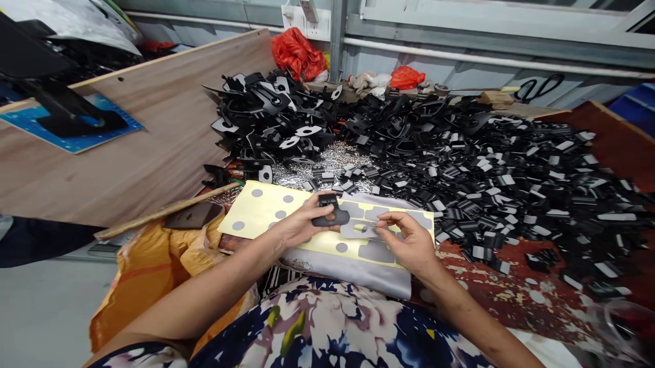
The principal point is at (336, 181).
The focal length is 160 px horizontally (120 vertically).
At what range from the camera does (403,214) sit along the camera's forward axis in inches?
10.62

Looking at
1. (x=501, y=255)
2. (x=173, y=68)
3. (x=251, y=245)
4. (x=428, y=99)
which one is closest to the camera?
(x=251, y=245)

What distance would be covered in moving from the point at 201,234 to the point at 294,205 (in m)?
0.209

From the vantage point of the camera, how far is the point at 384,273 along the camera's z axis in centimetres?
33.3

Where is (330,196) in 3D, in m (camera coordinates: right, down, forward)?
(-0.012, 0.041, 0.334)

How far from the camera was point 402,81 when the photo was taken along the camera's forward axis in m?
0.591

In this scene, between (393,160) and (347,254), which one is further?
(393,160)

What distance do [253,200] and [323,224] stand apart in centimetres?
20.1

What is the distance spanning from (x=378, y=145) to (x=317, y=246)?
0.394 meters

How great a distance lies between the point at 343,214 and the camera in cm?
34.7

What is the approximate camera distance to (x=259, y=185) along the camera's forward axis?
16.41 inches

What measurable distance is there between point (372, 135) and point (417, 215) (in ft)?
1.176

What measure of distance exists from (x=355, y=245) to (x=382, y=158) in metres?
0.330

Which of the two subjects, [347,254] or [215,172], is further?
[215,172]

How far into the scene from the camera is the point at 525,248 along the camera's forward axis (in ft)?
1.326

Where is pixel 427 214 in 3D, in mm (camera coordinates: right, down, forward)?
(225, 106, 393)

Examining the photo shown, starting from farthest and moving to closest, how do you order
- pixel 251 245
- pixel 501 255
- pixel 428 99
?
pixel 428 99
pixel 501 255
pixel 251 245

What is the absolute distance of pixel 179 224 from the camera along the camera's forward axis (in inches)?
13.87

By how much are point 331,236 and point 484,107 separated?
2.328ft

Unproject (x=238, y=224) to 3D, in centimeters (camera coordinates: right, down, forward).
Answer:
(-22.8, 13.3, 37.4)

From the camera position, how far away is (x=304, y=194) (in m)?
0.436

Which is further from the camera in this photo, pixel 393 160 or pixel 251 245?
pixel 393 160

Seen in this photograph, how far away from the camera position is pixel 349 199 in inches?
16.99
